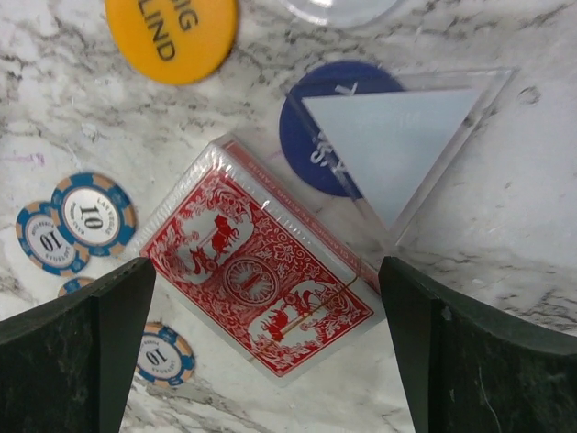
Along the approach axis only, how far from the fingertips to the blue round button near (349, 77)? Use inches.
Approximately 1.5 in
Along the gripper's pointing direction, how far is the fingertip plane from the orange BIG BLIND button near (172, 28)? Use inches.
Approximately 2.3 in
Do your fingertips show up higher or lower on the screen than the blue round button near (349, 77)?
Lower
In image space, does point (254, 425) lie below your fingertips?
Yes
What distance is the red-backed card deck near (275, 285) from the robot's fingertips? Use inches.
Approximately 0.3 in
